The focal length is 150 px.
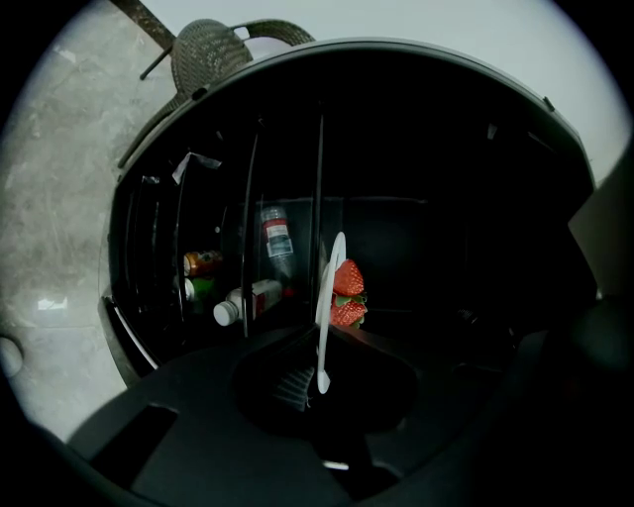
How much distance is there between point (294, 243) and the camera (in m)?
0.371

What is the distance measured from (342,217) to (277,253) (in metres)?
0.180

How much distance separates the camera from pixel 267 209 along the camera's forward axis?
36.6 cm

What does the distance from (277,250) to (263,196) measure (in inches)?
5.92

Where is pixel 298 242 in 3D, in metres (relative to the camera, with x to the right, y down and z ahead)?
(-0.050, -0.026, 0.367)

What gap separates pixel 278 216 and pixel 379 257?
26.5cm

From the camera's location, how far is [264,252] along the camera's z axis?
0.368m

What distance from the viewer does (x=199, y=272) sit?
33.2cm

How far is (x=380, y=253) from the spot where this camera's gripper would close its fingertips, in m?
0.263

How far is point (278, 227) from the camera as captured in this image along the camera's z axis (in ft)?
1.181

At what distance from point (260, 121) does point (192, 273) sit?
0.376 m

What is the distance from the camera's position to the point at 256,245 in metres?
0.371

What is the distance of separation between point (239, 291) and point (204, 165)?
24.0 centimetres

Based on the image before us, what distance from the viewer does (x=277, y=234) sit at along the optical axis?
35.9cm

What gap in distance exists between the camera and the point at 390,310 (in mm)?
325

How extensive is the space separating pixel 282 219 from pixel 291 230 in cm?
3.6

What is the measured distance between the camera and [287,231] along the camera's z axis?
1.215 feet

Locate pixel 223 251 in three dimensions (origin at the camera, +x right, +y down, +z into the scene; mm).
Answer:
(-301, -5, 426)

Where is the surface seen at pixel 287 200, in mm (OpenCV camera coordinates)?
(-80, -134, 369)
